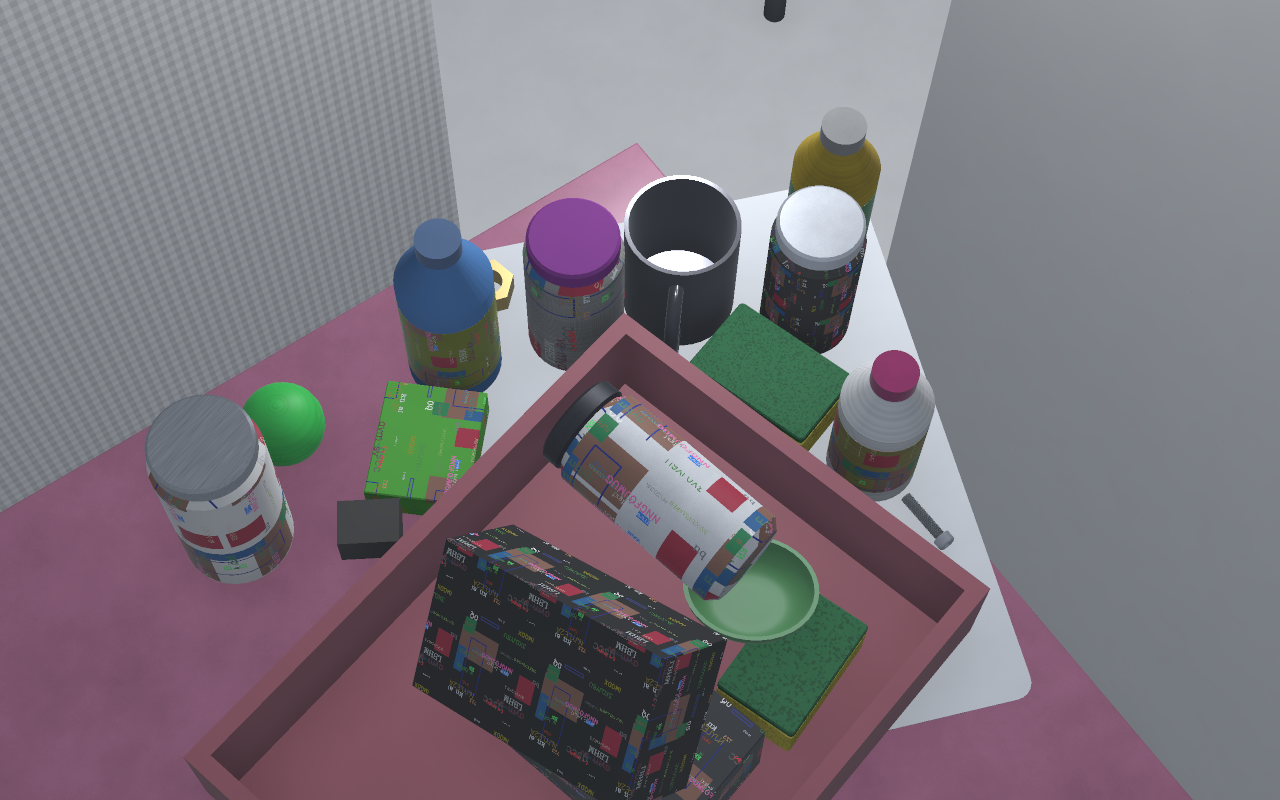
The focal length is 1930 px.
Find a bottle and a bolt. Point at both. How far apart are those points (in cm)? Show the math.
Bottle: pixel (881, 425), depth ≈ 121.9 cm
Bolt: pixel (928, 523), depth ≈ 129.0 cm
Offset across the image ≈ 7.8 cm
Depth offset = 129.0 - 121.9 = 7.1 cm
Total distance = √(offset across the image² + depth offset²) = √(7.8² + 7.1²) = 10.5 cm
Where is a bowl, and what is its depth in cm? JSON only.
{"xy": [763, 599], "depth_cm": 122.7}
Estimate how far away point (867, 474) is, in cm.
127.0
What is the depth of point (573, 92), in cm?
247.0
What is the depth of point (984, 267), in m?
1.802
